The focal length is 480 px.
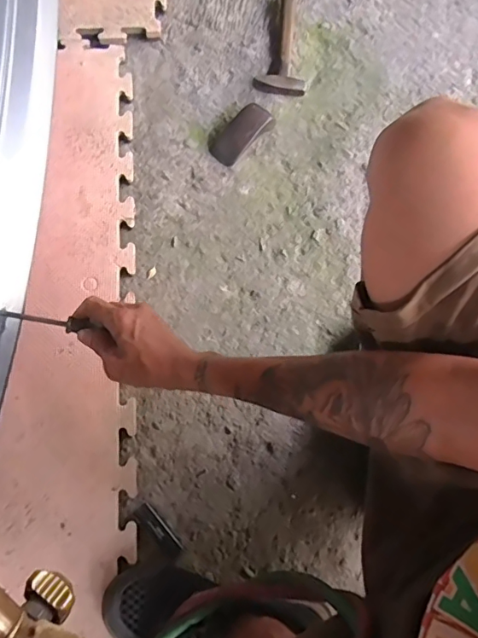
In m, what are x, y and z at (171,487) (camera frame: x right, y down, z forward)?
(-0.093, 0.230, 0.659)

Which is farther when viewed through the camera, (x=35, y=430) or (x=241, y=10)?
(x=241, y=10)

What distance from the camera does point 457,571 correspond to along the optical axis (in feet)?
1.081

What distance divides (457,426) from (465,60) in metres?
0.810

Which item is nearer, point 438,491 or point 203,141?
point 438,491

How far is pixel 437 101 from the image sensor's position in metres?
0.352

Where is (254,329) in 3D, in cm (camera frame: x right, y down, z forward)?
(2.3, 1.6, 72.8)

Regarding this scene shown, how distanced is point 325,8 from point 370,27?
90 mm

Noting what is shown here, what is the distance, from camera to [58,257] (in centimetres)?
71.5

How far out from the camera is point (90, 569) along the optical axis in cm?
59.7

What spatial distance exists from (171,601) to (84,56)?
85.3 centimetres

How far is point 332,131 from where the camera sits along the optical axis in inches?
32.74

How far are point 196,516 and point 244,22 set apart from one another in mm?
849

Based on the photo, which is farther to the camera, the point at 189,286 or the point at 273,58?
the point at 273,58

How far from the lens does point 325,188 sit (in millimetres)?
801

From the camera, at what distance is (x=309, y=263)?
2.504 feet

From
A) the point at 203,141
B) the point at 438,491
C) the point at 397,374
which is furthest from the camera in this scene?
the point at 203,141

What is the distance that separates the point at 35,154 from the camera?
574 mm

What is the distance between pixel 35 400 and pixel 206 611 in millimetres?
344

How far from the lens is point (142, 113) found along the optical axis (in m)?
0.819

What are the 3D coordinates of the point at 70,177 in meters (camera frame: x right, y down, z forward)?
(-0.268, -0.225, 0.748)

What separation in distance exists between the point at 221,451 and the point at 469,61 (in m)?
0.808

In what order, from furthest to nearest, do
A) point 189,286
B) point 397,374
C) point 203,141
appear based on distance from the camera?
point 203,141 > point 189,286 > point 397,374
